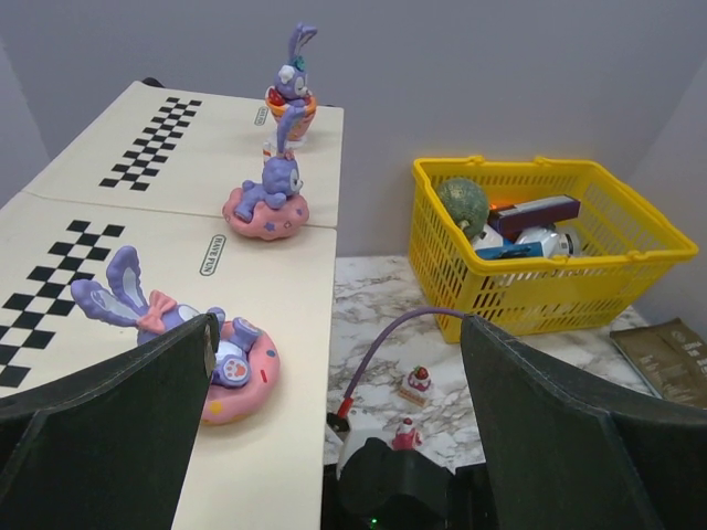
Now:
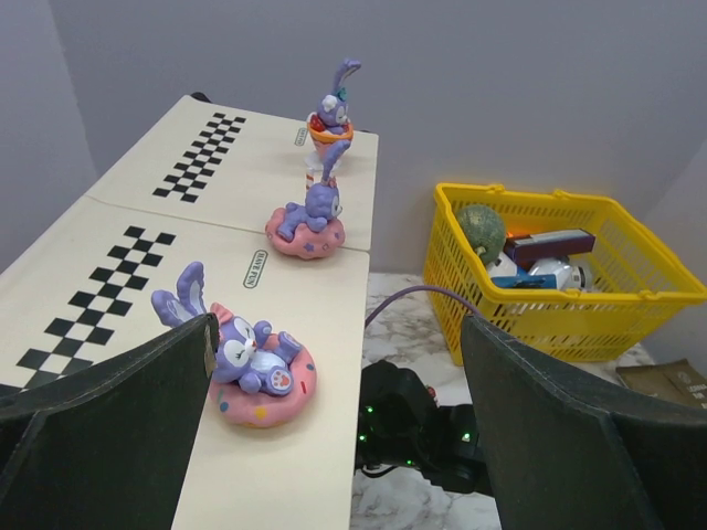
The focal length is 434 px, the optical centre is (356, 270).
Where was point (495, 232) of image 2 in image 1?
[477, 204]
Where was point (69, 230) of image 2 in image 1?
[4, 229]
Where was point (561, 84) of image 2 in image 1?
[534, 45]
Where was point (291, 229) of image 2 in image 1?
[249, 208]
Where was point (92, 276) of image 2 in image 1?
[30, 276]
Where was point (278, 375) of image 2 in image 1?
[232, 365]
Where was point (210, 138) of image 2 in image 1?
[163, 124]
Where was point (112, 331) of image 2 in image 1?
[52, 334]
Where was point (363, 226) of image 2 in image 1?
[330, 202]
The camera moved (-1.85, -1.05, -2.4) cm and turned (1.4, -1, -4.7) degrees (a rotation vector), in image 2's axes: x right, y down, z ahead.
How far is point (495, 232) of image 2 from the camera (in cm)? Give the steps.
Match in image 1: (477, 204)
Lens distortion: small
Corrected for the turn = (477, 204) rotated by (-1.4, 1, 4.7) degrees = (489, 225)
Parallax in y = 225 - 232 = -7 px, too small to triangulate
Estimated depth ≈ 84.3 cm
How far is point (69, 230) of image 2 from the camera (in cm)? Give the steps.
Match in image 1: (4, 229)
Lens distortion: small
Corrected for the turn = (4, 229) rotated by (-1.4, 1, 4.7) degrees = (21, 212)
Parallax in x = 21 - 69 = -48 px
Pixels from centre = 21 - 356 = -335 px
Depth = (focal length · move right - pixels from centre · move ahead) / parallax = (434 · (-1.85) - (-335) · (-2.4)) / (-48) = (-802.9 - 804) / (-48) = -1606.9 / (-48) = 33.5 cm
